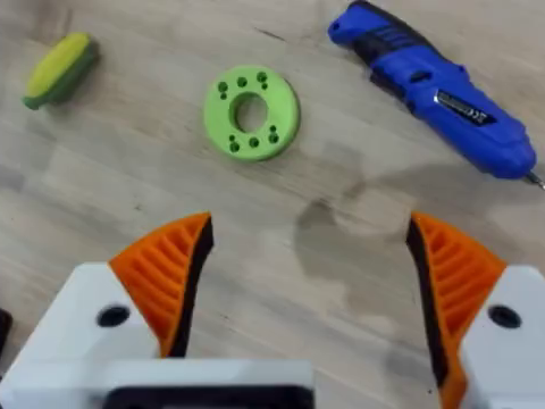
Looking at this photo, what's the depth of the surface at [190, 56] in millimetres? Digits only.
420
Depth estimate for the surface at [403, 151], please. [millimetres] Digits only.
381
What's the z-distance of the surface at [529, 206] from the camera in millimetres? Digits only.
361
The surface at [24, 343] is less than 1000 mm from camera, true?
Yes.
Is the surface at [56, 18] less than 200 mm from the camera?
No.
Tell me the distance from the camera to the surface at [260, 41]. [millimetres] Digits only.
403
Using depth, how far is the surface at [260, 41] from the surface at [56, 18] in millimetres? Digits only.
225
